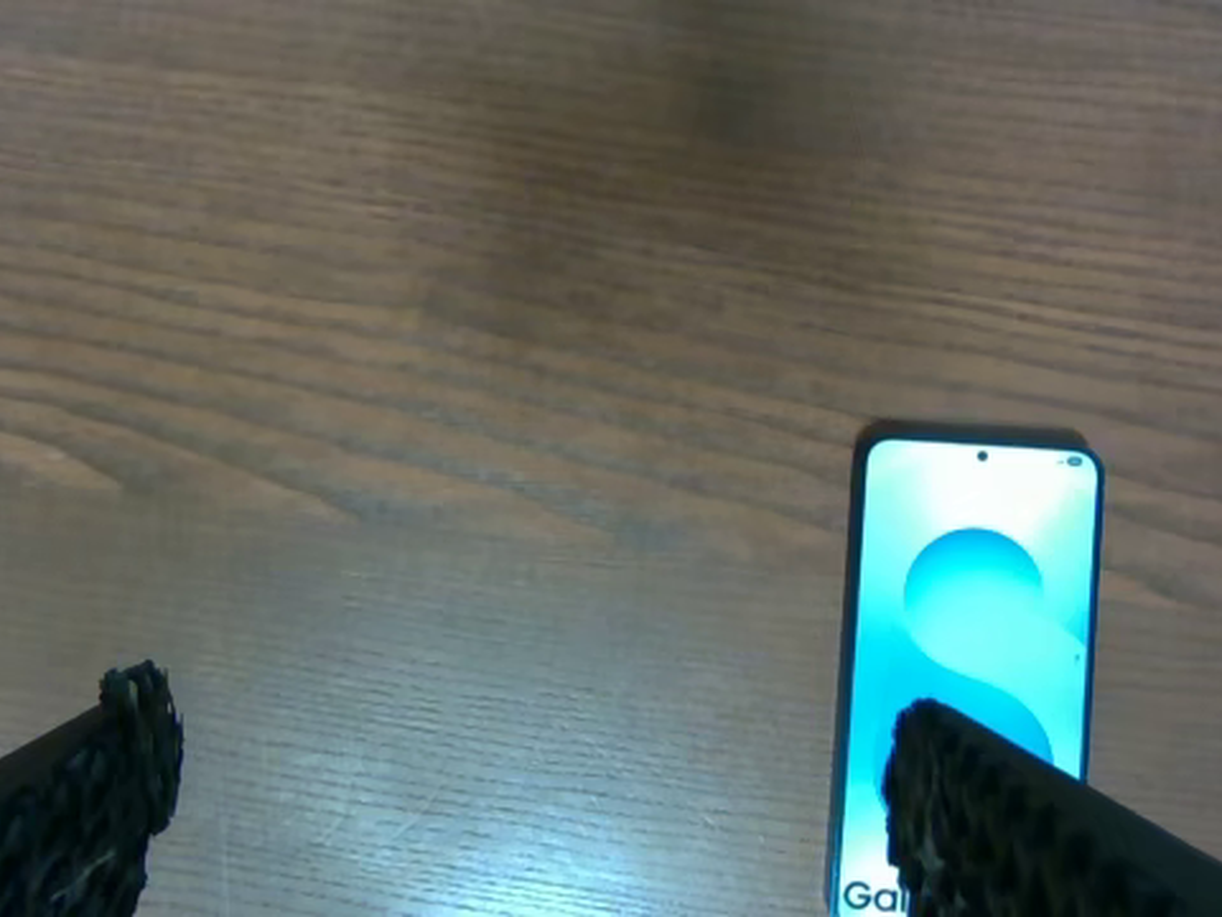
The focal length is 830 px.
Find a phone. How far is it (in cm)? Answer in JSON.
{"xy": [973, 526], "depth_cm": 25.7}
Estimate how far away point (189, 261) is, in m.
0.272
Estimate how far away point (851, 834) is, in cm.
25.7
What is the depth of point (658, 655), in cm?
26.7
